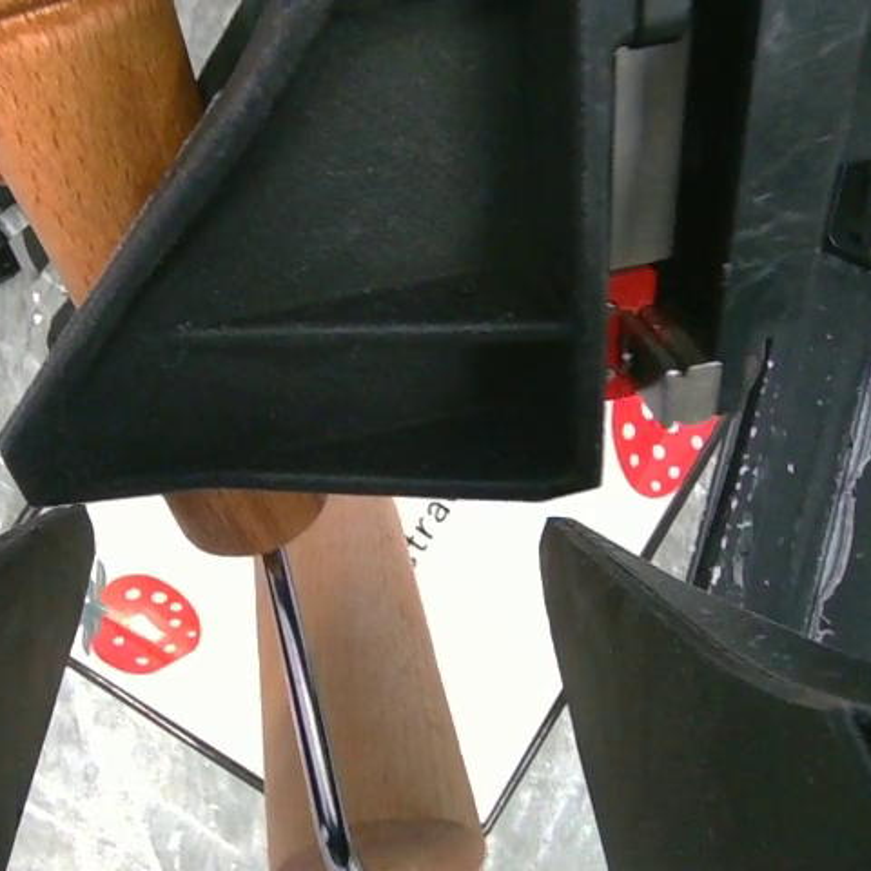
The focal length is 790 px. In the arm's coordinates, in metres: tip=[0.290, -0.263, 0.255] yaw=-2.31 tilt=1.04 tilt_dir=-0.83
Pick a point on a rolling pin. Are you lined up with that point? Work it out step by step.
Rolling pin: at (68, 71)
Spot straight below the gripper: (262, 545)
Offset right in the image ≈ -0.035 m
Offset up in the image ≈ 0.045 m
Image right, in the arm's axes = (cos(yaw), sin(yaw)) = (cos(-2.31), sin(-2.31)) = (-0.674, -0.739)
Image up, in the arm's axes = (-sin(yaw), cos(yaw)) = (0.739, -0.674)
Move = offset right * image right + offset up * image up = -0.035 * (-0.674, -0.739) + 0.045 * (0.739, -0.674) = (0.057, -0.004) m
Target = tip + move = (0.290, -0.263) + (0.057, -0.004) = (0.347, -0.267) m
Length of the move = sqrt(0.057^2 + (-0.004)^2) = 0.057 m
Lined up (within 0.02 m)? 0.057 >= 0.02, so no
